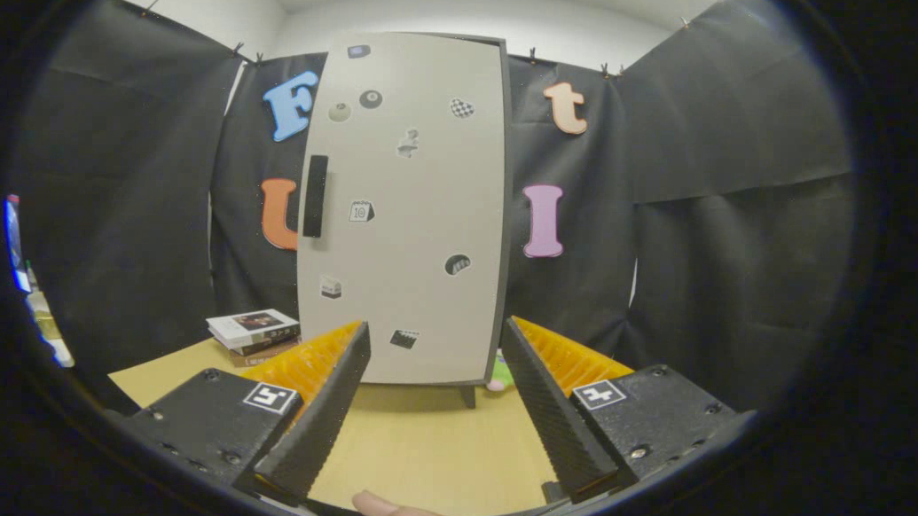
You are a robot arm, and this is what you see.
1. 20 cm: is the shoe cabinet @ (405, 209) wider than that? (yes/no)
Yes
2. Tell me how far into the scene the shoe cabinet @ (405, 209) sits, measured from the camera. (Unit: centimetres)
50.0 cm
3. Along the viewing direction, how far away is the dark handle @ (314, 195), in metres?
0.480 m
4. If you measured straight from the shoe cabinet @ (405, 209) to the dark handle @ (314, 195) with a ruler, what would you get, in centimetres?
16.4 cm
